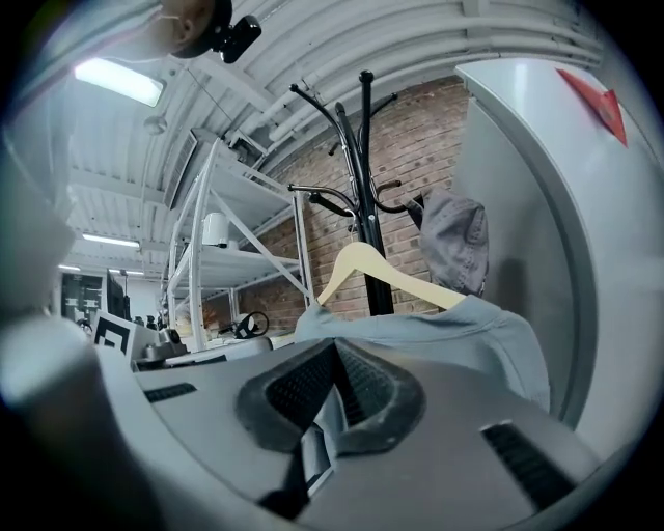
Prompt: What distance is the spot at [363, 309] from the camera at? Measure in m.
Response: About 0.813 meters.

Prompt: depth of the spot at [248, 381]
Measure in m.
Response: About 0.051 meters.

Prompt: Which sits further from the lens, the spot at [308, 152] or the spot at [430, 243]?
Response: The spot at [308, 152].

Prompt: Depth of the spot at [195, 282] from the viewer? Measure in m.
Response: About 0.404 meters.

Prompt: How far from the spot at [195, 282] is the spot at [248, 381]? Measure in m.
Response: About 0.539 meters.

